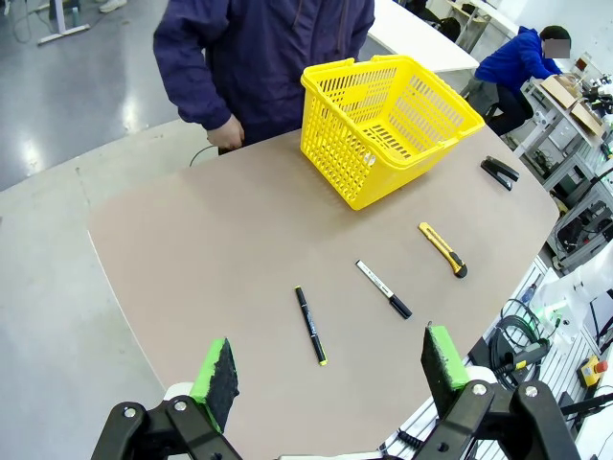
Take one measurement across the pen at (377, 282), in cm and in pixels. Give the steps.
Real size ≈ 13.7 cm
Opposite edges: (357, 261), (408, 316)
Size in the image = √((408 - 357)² + (316 - 261)²) = 75 px
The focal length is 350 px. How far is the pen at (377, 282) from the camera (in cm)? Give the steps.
Distance from the camera = focal length × real size / size in the image = 350 × 13.7 / 75 = 63.9 cm
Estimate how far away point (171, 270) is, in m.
0.526
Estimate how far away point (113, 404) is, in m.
1.065
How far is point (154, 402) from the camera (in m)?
1.121
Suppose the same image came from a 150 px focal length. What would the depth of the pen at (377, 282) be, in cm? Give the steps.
Distance from the camera = focal length × real size / size in the image = 150 × 13.7 / 75 = 27.4 cm
